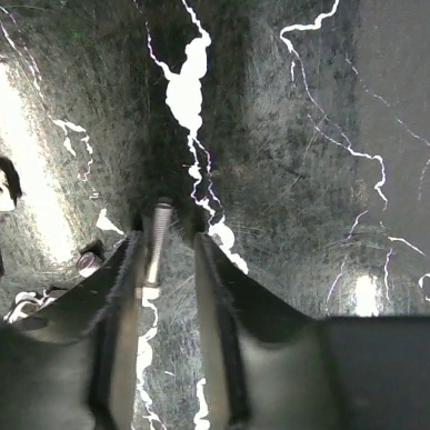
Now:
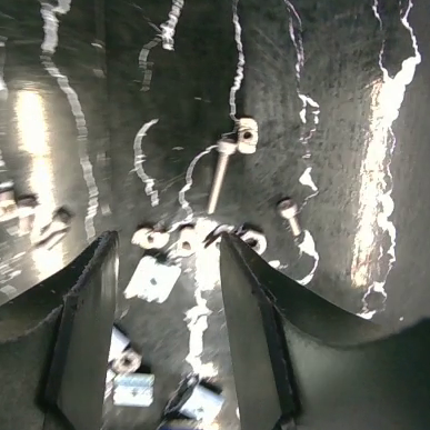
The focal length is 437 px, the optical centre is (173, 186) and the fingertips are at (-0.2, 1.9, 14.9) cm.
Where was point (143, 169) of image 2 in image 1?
out of view
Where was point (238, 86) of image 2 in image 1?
out of view
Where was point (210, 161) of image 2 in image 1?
out of view
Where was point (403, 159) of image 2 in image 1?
[230, 175]
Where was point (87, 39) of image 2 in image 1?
out of view
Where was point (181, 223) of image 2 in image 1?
out of view
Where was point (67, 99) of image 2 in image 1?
out of view
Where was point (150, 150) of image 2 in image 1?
out of view
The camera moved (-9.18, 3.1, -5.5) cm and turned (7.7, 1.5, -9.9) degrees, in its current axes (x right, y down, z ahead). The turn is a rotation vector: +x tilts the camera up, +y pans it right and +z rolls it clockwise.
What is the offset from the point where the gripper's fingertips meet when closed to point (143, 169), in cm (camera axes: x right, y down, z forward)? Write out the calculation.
Same point in image 1: out of view, so can't triangulate
Depth by eye ≈ 19.9 cm
Right of the camera = (x - centre x) · depth / focal length = (143 - 173) · 19.9 / 437 = -1.4 cm
Down from the camera = (y - centre y) · depth / focal length = (169 - 186) · 19.9 / 437 = -0.8 cm
Offset = (right, down, depth) - fingertips = (-1.4, -0.8, 19.9) - (-0.2, 1.9, 14.9) = (-1.2, -2.7, 5.0) cm
Would the fingertips close on that exact spot? no
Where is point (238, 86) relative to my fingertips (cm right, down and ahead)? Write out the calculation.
Same point in image 1: out of view, so can't triangulate
Depth by eye ≈ 18.6 cm
Right of the camera = (x - centre x) · depth / focal length = (238 - 173) · 18.6 / 437 = 2.8 cm
Down from the camera = (y - centre y) · depth / focal length = (86 - 186) · 18.6 / 437 = -4.3 cm
Offset = (right, down, depth) - fingertips = (2.8, -4.3, 18.6) - (-0.2, 1.9, 14.9) = (3.0, -6.2, 3.7) cm
Would the fingertips close on that exact spot? no
